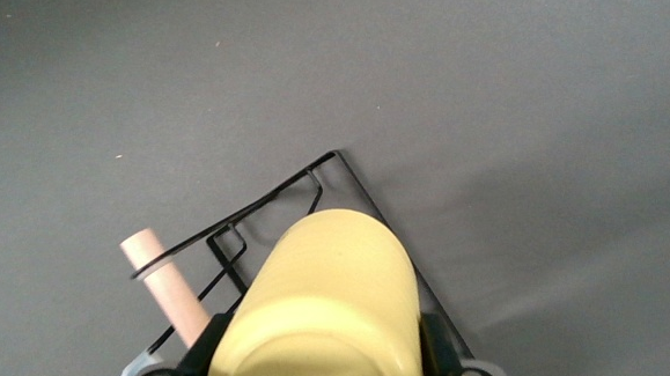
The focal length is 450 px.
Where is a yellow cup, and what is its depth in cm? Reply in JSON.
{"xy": [322, 332], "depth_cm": 11.7}
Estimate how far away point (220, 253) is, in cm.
37.1
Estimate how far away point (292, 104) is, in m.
0.35
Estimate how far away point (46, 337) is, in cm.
40.6
